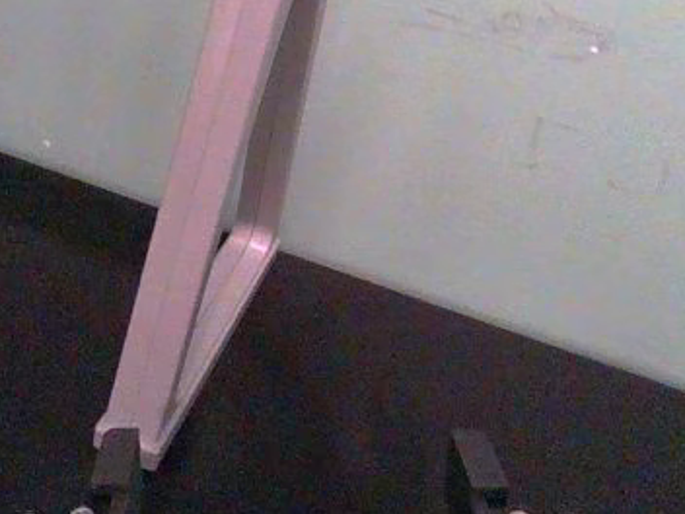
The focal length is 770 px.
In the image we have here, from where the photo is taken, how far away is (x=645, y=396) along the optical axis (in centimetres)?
40.2

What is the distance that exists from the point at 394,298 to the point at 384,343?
0.037 m

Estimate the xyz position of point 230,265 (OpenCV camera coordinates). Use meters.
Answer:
(-0.055, 0.004, 0.374)

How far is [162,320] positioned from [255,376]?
0.271ft

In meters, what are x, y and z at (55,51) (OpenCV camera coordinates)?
(-0.158, -0.113, 0.403)

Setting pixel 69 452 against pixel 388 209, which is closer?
pixel 69 452

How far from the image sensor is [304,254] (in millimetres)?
427

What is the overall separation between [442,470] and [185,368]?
4.44 inches

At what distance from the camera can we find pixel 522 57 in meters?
0.359

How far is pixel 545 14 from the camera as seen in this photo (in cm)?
34.8

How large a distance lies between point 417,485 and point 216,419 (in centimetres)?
8.4

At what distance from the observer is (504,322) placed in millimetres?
426

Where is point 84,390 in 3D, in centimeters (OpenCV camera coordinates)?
(-10.5, 5.5, 30.7)

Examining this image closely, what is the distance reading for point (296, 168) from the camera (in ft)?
1.329

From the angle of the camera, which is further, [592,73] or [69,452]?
[592,73]

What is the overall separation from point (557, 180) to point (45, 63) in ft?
0.915

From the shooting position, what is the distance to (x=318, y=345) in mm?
366

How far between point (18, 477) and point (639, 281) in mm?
303

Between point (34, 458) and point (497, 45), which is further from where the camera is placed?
point (497, 45)

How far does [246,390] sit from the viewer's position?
331 millimetres

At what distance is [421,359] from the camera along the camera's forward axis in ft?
1.240
